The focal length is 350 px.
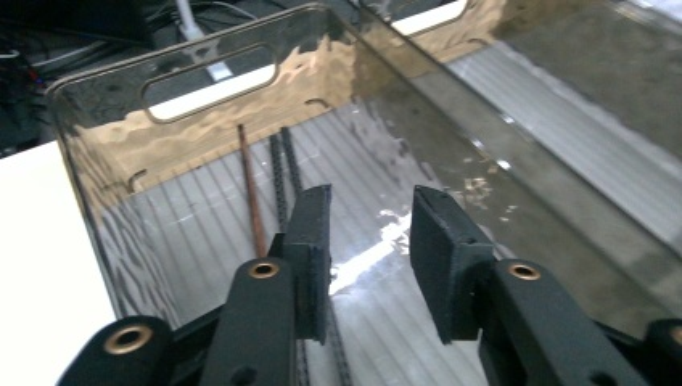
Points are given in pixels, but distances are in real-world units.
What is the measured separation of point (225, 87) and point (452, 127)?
14.0 cm

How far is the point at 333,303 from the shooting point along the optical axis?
18.8 cm

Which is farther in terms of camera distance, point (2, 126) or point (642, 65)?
point (2, 126)

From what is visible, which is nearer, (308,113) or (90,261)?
(90,261)

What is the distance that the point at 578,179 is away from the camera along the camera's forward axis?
0.146 m

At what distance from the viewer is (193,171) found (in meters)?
0.228

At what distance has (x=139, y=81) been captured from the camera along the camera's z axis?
7.25 inches

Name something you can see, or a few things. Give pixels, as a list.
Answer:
- clear bin (264,103)

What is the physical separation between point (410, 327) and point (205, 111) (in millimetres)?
177

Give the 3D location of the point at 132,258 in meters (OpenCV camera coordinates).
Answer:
(-0.090, 0.028, 0.150)

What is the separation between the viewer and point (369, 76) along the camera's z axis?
0.674ft

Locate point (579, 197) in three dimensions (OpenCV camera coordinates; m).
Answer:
(0.103, 0.002, 0.149)

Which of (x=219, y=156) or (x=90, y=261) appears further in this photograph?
(x=219, y=156)

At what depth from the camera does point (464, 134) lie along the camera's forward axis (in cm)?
16.1

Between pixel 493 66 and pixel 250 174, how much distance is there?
0.230m

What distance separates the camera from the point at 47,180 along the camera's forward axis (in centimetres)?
22.7

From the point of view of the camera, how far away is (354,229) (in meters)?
0.211

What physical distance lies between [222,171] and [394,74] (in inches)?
4.92
